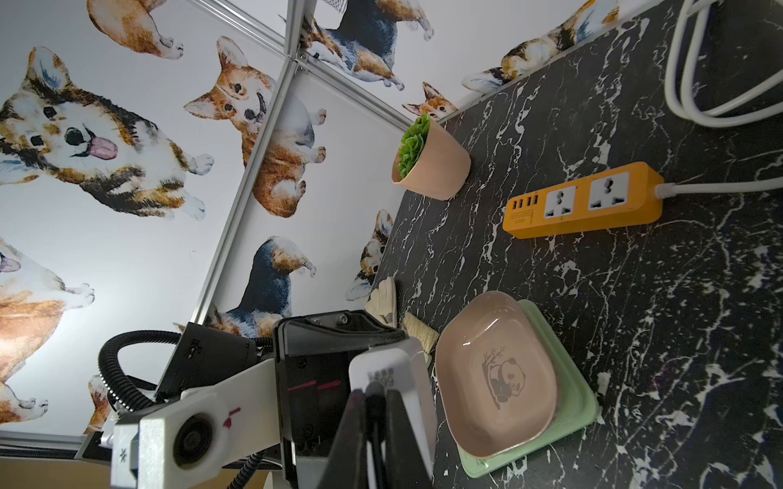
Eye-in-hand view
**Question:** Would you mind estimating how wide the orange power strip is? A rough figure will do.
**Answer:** 2 inches.

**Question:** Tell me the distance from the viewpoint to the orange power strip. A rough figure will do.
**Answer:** 11 inches.

